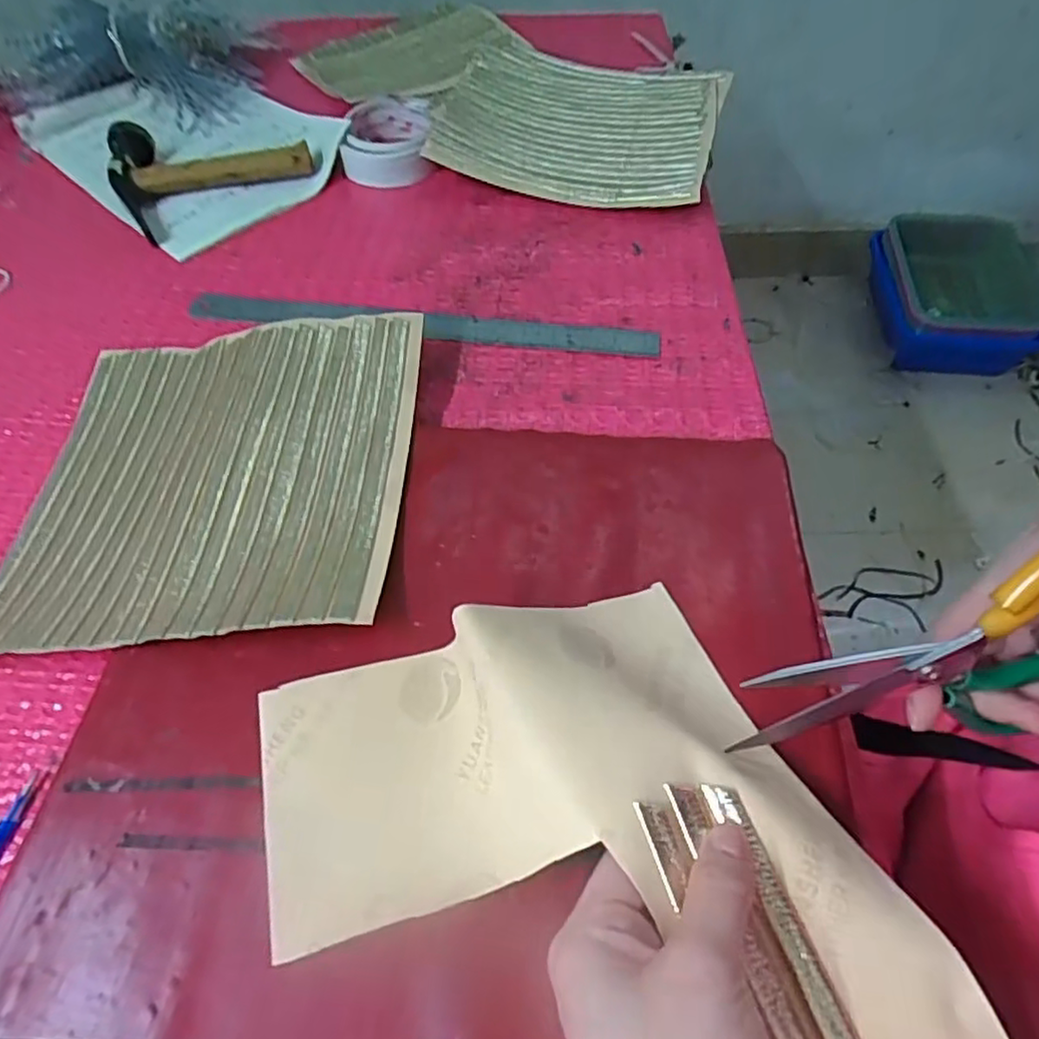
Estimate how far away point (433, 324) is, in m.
0.428
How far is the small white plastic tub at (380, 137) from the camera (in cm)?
54.5
